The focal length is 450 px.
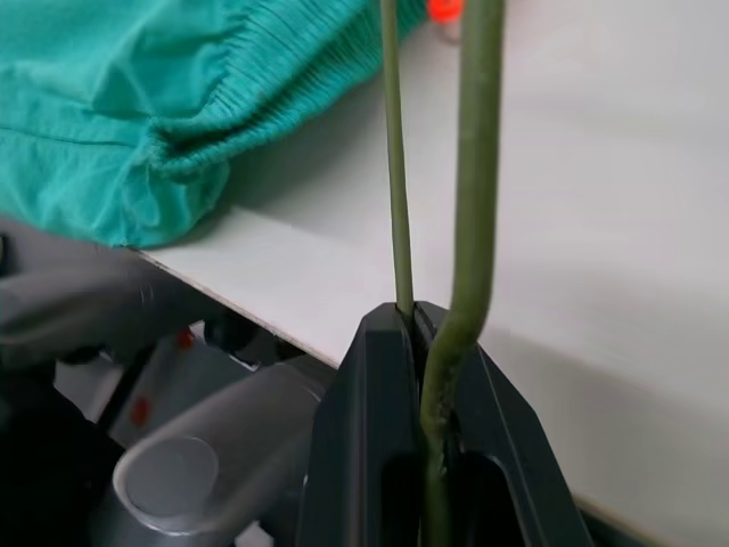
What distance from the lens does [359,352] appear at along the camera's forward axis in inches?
2.82

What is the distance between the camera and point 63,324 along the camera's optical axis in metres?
0.425

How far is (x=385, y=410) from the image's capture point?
0.061m

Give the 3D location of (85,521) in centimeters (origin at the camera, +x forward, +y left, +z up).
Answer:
(29.1, 17.9, -16.3)

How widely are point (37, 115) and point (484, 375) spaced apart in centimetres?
23.3

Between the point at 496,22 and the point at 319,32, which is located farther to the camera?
the point at 319,32

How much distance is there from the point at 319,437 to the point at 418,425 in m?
0.014

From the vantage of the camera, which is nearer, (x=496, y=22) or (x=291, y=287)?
(x=496, y=22)

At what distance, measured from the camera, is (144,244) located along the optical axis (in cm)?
19.2

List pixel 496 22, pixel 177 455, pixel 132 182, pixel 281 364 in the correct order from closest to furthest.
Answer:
pixel 496 22 → pixel 132 182 → pixel 177 455 → pixel 281 364

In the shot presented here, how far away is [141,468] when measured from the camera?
29.5cm

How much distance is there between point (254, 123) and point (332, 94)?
2.9 centimetres

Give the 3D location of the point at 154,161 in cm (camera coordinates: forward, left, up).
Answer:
(16.0, 7.3, 4.0)

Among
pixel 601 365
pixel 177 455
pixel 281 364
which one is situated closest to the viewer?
pixel 601 365

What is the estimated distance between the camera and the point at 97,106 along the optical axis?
0.180m

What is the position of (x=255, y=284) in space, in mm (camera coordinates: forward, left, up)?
(181, 41, -5)

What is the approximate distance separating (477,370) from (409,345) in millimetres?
12

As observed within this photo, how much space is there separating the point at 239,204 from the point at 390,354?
14.1 cm

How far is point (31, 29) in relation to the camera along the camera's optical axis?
0.203 metres

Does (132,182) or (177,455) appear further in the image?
(177,455)

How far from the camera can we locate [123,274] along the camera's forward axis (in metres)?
0.492

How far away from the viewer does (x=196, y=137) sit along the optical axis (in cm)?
16.2
